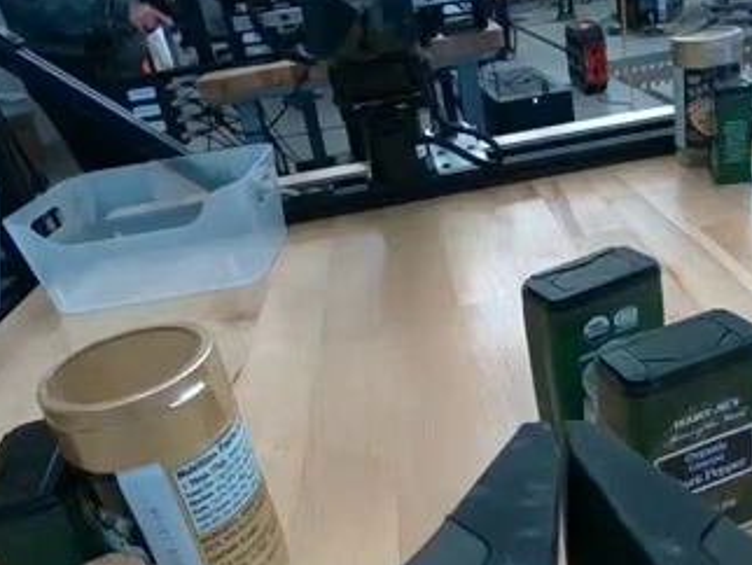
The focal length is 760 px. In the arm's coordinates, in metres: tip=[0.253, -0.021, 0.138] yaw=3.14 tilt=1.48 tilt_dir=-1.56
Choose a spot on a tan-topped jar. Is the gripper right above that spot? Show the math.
Tan-topped jar: pixel (136, 395)
Where the gripper would land: below the picture
Offset right in the picture: about -0.122 m
Offset up in the picture: about 0.112 m
Picture right, in the arm's axes = (cos(yaw), sin(yaw)) = (cos(3.14), sin(3.14)) = (-1.000, 0.002)
Picture up, in the arm's axes = (-sin(yaw), cos(yaw)) = (-0.002, -1.000)
Move = offset right * picture right + offset up * picture up = -0.122 * (-1.000, 0.002) + 0.112 * (-0.002, -1.000) = (0.122, -0.112) m
Target = tip + move = (0.253, -0.021) + (0.122, -0.112) = (0.375, -0.133) m
Distance to move = sqrt(0.122^2 + (-0.112)^2) = 0.166 m
Lined up (within 0.02 m)? 0.166 >= 0.02, so no
